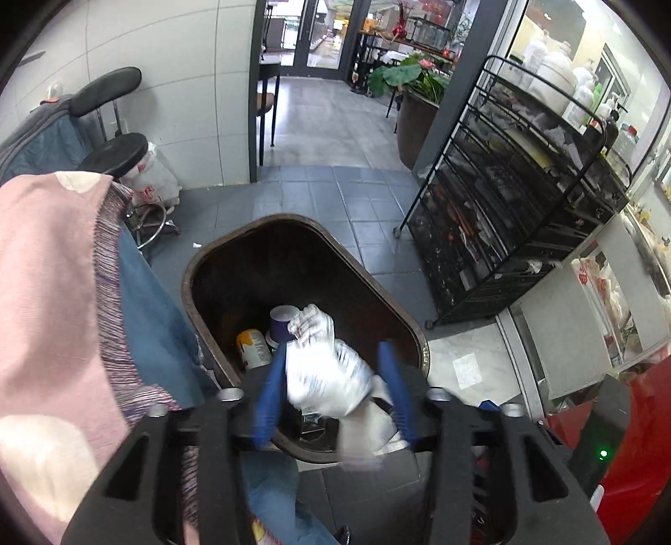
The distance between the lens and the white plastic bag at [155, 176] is 79 centimetres.
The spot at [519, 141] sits 47 centimetres from the camera.
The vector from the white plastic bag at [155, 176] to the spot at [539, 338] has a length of 173 centimetres.
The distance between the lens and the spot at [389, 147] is 194 centimetres.
